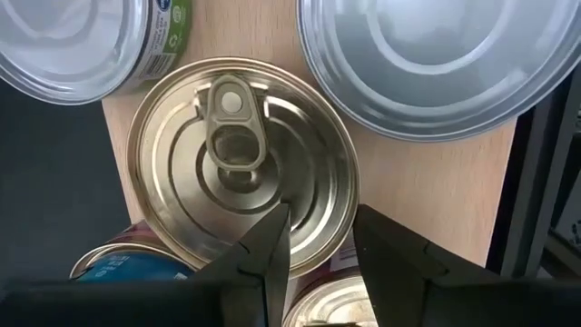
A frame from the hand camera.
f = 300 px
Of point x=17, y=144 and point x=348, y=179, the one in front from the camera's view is point x=348, y=179.
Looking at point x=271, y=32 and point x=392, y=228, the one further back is point x=271, y=32.
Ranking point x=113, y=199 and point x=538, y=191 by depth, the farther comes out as point x=113, y=199.
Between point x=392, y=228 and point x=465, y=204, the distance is 7.7 centimetres.
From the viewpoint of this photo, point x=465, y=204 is 13.8 centimetres away.
